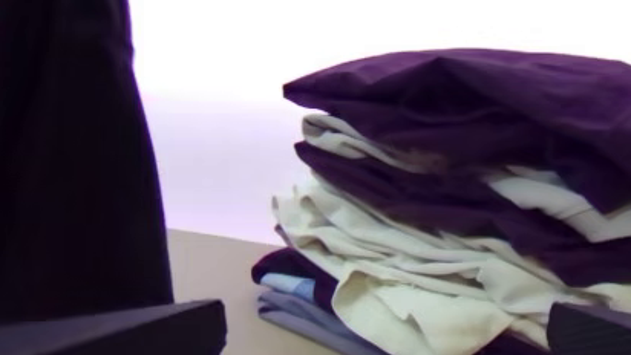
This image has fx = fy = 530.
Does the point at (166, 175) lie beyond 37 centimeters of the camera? Yes.
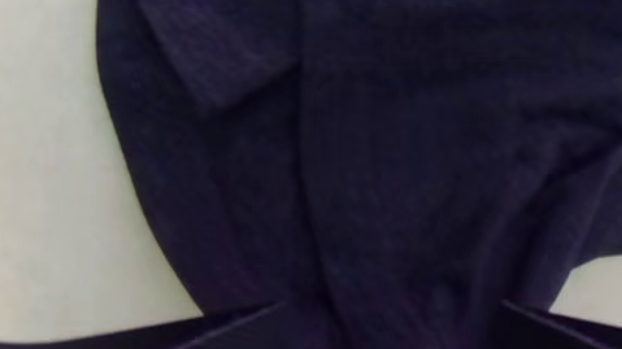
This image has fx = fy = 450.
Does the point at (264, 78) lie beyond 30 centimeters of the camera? No.
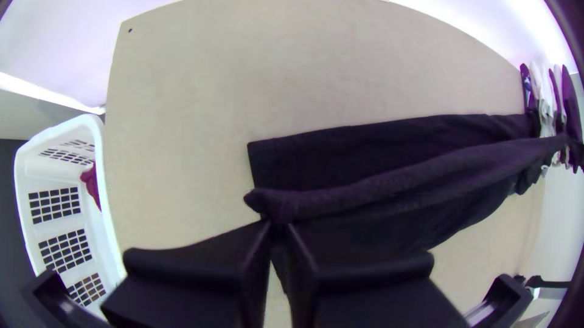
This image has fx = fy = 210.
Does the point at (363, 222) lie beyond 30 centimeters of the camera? No.
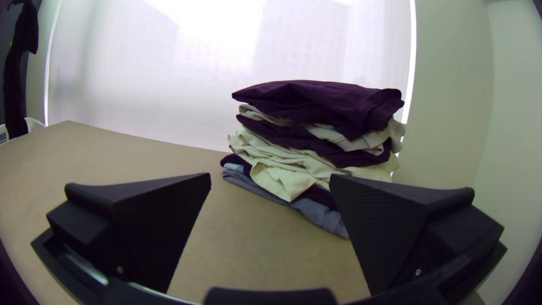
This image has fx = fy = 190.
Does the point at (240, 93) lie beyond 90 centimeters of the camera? No.
